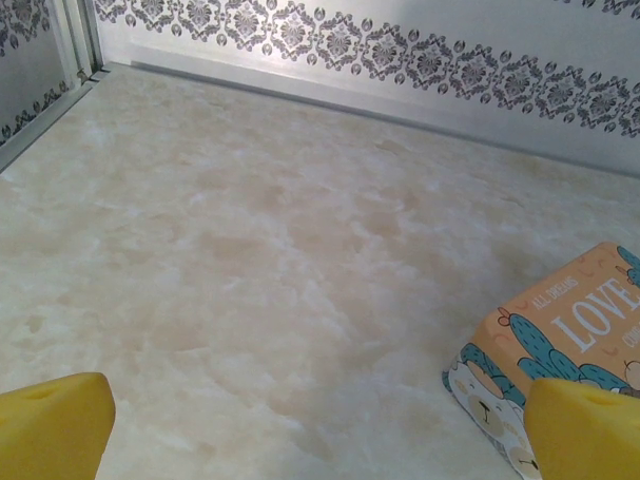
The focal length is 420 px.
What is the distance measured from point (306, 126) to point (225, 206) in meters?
0.179

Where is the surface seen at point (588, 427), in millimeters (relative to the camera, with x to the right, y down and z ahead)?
(49, 34, 74)

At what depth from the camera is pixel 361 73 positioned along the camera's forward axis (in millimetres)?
555

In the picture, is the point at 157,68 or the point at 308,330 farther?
the point at 157,68

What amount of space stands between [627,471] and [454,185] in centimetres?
44.0

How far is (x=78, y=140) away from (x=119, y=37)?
215mm

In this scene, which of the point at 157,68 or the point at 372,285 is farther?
the point at 157,68

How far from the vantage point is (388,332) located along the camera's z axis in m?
0.323

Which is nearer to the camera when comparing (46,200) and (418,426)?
(418,426)

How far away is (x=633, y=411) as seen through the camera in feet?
0.243

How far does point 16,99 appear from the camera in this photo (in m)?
0.470

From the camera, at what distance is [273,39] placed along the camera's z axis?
1.758 feet

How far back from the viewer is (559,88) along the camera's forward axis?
0.543 m

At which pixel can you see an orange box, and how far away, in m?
[577, 326], 0.263 m

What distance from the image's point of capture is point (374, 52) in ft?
1.758

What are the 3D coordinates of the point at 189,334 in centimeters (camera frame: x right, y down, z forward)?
(-9.3, 6.7, 29.2)

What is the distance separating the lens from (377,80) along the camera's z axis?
0.559 metres

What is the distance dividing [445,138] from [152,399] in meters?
0.463
